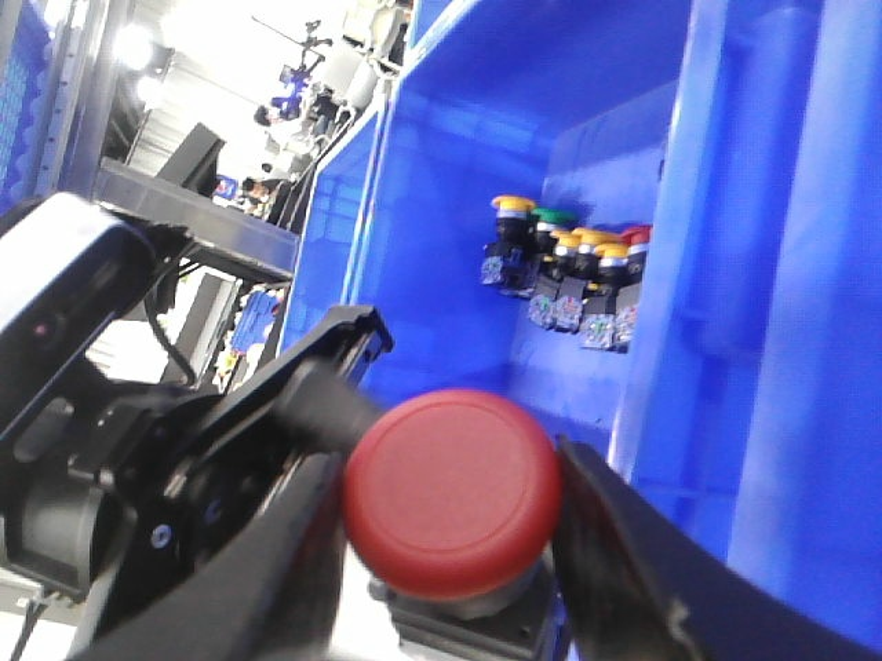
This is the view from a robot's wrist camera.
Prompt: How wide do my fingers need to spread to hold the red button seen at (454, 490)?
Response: 3.3 cm

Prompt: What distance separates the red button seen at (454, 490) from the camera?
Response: 10.2 cm

